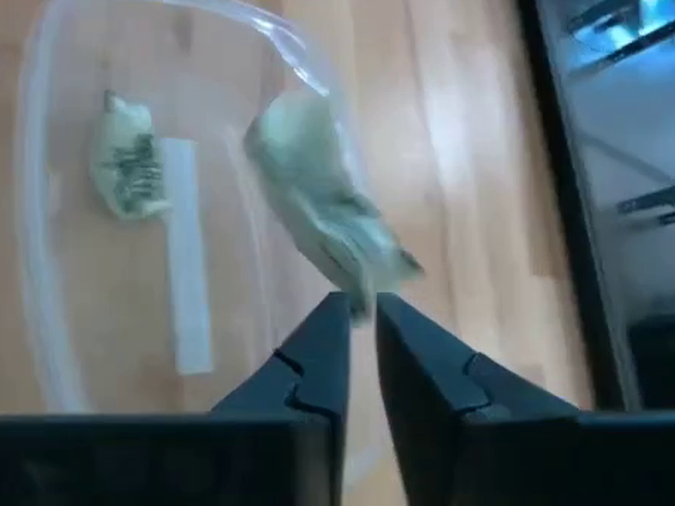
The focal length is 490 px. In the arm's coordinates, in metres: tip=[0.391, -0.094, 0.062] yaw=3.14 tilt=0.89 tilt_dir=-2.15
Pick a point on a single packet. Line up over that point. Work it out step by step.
Single packet: at (362, 287)
Where the gripper would land: (239, 352)
Error right in the picture ≈ -0.004 m
Error up in the picture ≈ 0.007 m
Picture right, in the arm's axes = (cos(yaw), sin(yaw)) = (cos(3.14), sin(3.14)) = (-1.000, 0.002)
Picture up, in the arm's axes = (-sin(yaw), cos(yaw)) = (-0.002, -1.000)
Move = error right · picture right + error up · picture up = -0.004 · (-1.000, 0.002) + 0.007 · (-0.002, -1.000) = (0.004, -0.007) m
Goal = tip + move = (0.391, -0.094) + (0.004, -0.007) = (0.395, -0.101) m
Distance to move = √(0.004² + (-0.007)²) = 0.008 m
Already lined up (within 0.02 m)? 0.008 < 0.02, so yes
